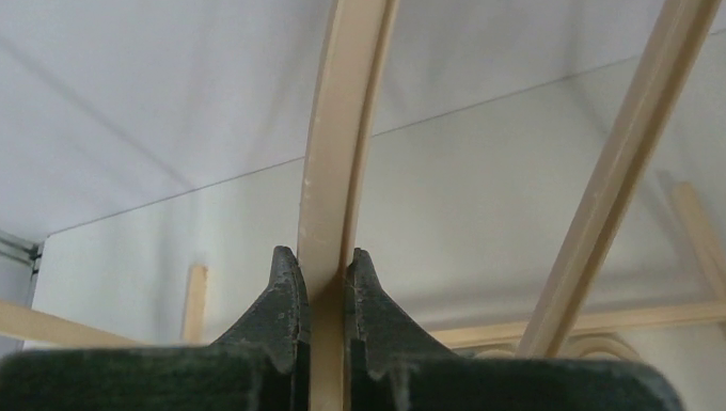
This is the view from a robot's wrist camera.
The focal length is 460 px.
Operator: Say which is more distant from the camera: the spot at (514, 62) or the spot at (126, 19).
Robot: the spot at (514, 62)
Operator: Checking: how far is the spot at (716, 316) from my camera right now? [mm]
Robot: about 442 millimeters
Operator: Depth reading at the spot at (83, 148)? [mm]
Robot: about 595 millimeters
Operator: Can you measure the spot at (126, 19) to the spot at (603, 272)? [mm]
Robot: about 555 millimeters
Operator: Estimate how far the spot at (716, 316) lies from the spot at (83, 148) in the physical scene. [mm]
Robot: about 741 millimeters
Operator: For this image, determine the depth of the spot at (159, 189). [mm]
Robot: about 701 millimeters
